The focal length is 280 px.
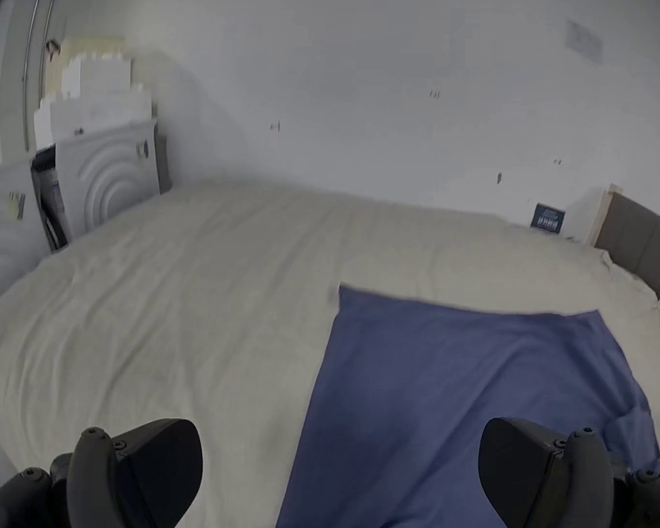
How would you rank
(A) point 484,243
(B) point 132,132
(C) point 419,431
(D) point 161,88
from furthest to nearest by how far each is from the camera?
1. (D) point 161,88
2. (B) point 132,132
3. (A) point 484,243
4. (C) point 419,431

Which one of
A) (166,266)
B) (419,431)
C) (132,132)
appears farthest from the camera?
(132,132)

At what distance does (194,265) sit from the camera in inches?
21.24

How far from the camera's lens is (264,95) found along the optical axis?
104.0 cm

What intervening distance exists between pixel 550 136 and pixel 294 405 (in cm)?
134.3

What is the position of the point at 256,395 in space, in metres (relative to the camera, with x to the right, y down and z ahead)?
(-0.091, 0.158, 0.302)

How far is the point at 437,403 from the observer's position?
0.29m

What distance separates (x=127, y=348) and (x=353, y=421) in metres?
0.35

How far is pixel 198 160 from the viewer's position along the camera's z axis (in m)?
1.23

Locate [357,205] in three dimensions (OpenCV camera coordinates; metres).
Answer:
(0.096, -0.211, 0.973)

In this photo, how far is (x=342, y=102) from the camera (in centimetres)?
100.6

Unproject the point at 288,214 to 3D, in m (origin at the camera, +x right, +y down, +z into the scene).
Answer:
(-0.126, -0.152, 0.831)

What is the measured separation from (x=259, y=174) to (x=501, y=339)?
1.16 meters

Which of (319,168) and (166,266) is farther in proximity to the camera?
(319,168)

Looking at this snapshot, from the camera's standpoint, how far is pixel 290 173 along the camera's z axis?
119.0cm

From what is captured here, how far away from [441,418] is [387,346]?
5.23 inches

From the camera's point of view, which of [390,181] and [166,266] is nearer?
[166,266]

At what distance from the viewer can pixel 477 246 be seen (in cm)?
72.9

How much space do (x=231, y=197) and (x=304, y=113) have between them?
0.47 m

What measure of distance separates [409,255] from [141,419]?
608 millimetres

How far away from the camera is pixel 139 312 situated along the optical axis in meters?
0.41

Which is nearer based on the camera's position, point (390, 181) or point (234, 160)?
point (390, 181)

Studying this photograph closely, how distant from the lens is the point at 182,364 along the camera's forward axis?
1.075 feet
